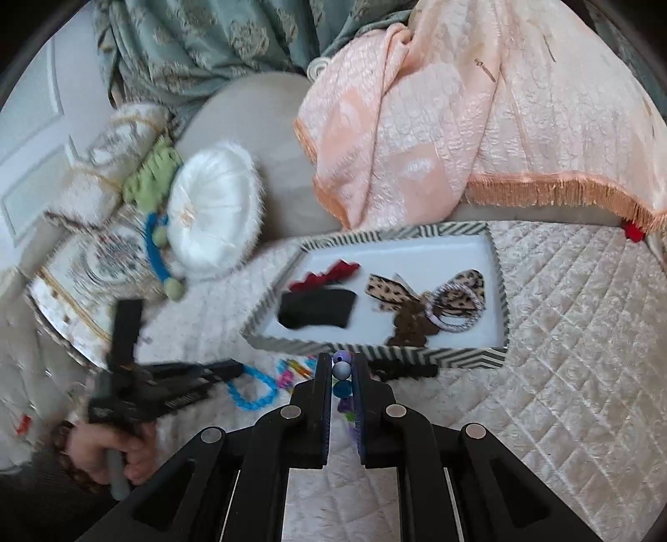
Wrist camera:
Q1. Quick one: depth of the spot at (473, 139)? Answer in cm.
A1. 30.8 cm

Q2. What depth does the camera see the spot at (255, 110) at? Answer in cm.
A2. 51.6 cm

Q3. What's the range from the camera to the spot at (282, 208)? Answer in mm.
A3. 650 mm

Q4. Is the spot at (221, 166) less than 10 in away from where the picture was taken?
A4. No

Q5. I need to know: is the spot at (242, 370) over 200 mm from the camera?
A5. Yes

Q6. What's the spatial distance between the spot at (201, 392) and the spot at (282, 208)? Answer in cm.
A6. 55.7 cm

